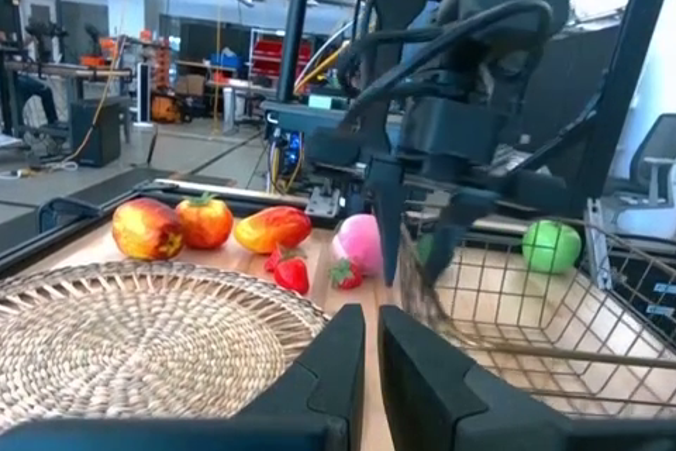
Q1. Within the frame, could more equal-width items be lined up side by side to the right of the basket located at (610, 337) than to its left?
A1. no

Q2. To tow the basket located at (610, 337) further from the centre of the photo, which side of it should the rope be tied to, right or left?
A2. right

